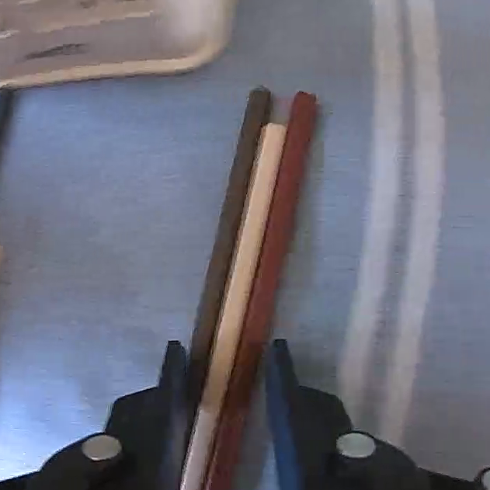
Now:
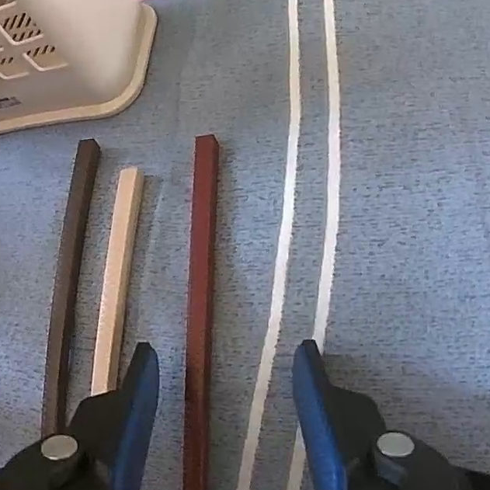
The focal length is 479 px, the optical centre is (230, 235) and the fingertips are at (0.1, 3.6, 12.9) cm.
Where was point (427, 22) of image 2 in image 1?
out of view
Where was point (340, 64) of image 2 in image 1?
[430, 42]
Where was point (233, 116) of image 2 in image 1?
[315, 83]
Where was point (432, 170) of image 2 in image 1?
out of view
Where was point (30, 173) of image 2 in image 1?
[92, 126]
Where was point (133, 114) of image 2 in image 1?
[209, 73]
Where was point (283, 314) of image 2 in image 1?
[370, 284]
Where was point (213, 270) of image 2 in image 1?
[295, 233]
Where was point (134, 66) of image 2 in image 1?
[214, 24]
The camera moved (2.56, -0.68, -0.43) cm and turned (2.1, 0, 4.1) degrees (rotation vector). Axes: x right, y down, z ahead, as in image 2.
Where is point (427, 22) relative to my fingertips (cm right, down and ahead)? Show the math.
In image 1: out of view, so can't triangulate
Depth: about 14.5 cm
Right of the camera: about 6.9 cm
Down from the camera: about -7.4 cm
From the fingertips = (right, down, depth) - fingertips = (6.9, -7.4, 14.5) - (0.1, 3.6, 12.9) = (6.8, -11.0, 1.6) cm
Between the fingers? no
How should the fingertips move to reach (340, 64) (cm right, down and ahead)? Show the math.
In image 1: (430, 42)
Lens distortion: too large to triangulate
Depth: about 14.9 cm
Right of the camera: about 3.7 cm
Down from the camera: about -5.7 cm
From the fingertips = (right, down, depth) - fingertips = (3.7, -5.7, 14.9) - (0.1, 3.6, 12.9) = (3.6, -9.3, 2.0) cm
Between the fingers? no
